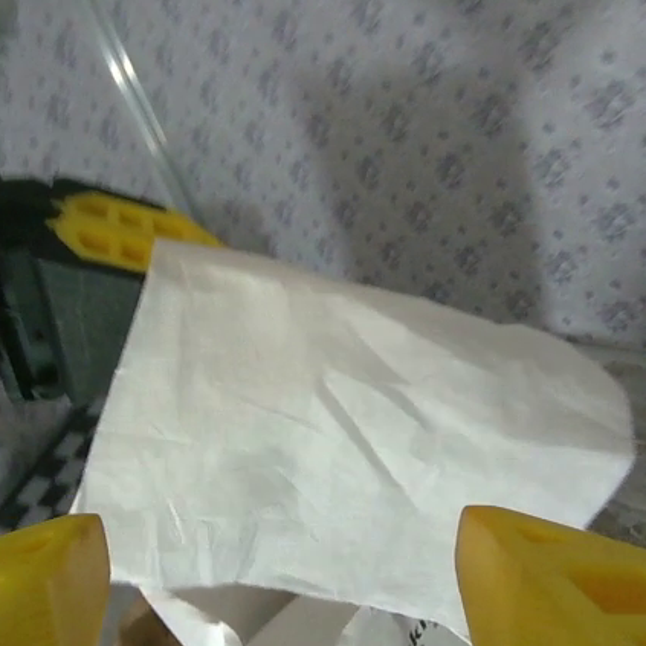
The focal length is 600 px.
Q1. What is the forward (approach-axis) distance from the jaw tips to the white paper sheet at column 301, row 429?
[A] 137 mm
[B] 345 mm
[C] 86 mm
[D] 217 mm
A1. [C] 86 mm

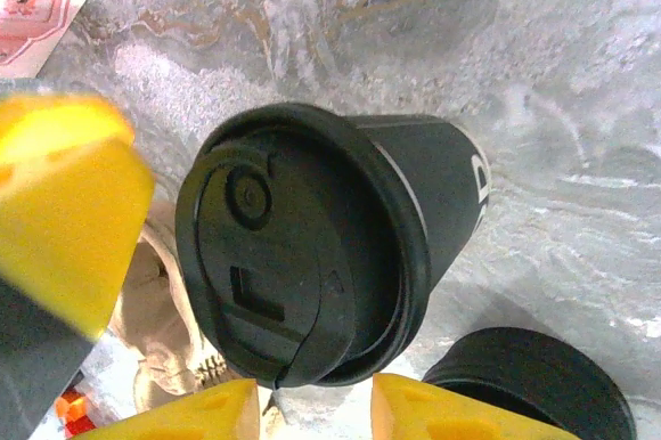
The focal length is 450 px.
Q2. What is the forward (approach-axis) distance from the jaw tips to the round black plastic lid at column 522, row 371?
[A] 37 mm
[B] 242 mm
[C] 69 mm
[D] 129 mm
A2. [C] 69 mm

